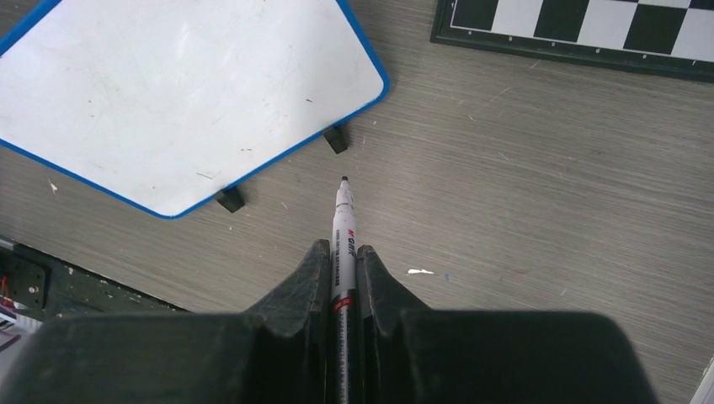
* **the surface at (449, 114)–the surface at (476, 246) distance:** 0.14 meters
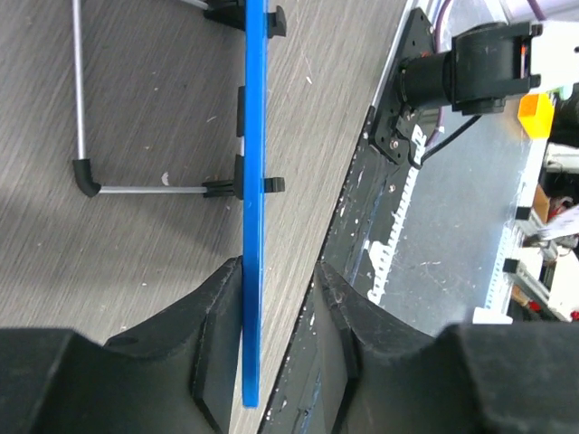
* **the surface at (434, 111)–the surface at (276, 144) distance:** 0.29 meters
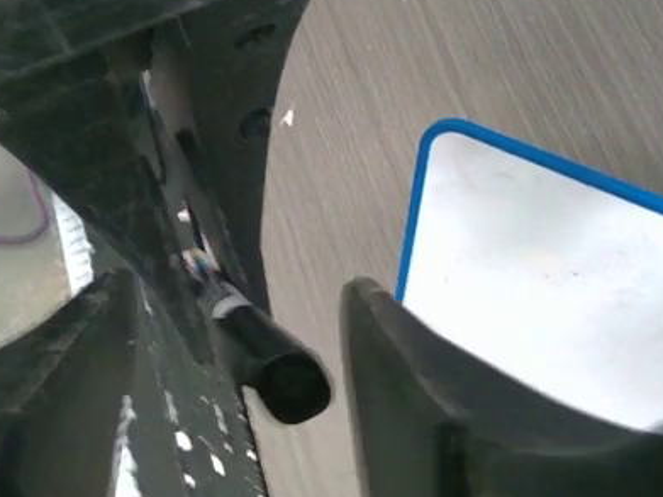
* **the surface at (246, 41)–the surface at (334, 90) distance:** 0.45 meters
